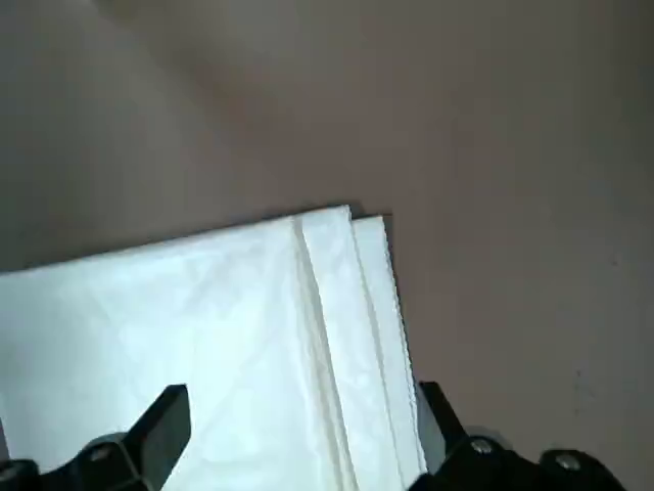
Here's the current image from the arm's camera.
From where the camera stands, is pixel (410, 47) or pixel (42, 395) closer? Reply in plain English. It looks like pixel (410, 47) is nearer.
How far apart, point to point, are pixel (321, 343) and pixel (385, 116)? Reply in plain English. About 7.0 in.
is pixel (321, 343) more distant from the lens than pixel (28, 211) no
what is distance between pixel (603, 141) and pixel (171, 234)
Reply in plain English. My estimate is 13.0 in.
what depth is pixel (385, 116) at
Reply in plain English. Around 11.5 in.
